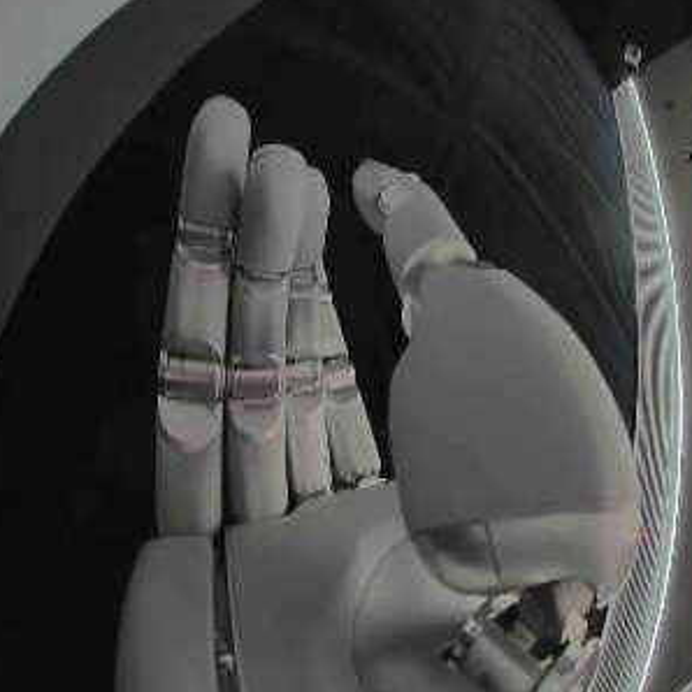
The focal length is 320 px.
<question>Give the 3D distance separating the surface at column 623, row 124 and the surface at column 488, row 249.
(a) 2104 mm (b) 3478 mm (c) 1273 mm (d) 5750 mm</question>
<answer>a</answer>
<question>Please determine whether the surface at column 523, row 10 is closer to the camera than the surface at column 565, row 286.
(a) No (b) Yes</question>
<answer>a</answer>
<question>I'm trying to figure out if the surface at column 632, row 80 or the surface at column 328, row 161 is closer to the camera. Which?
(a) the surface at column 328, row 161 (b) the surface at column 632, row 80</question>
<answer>a</answer>
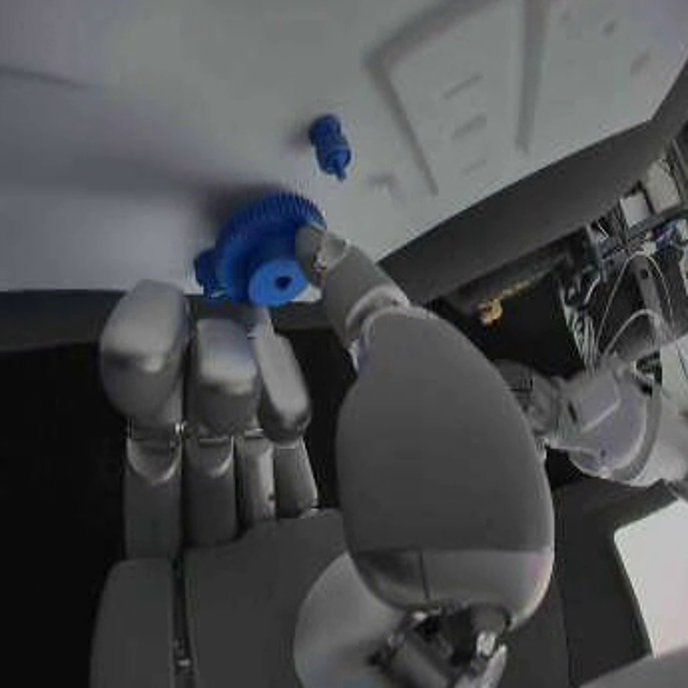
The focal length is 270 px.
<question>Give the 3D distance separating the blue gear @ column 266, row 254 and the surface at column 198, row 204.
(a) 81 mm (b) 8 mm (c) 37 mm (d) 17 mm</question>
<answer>c</answer>
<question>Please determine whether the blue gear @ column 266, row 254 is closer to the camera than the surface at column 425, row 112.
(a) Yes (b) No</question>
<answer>b</answer>
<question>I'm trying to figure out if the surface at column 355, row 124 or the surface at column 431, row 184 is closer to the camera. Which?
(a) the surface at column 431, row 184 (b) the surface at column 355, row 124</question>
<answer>b</answer>
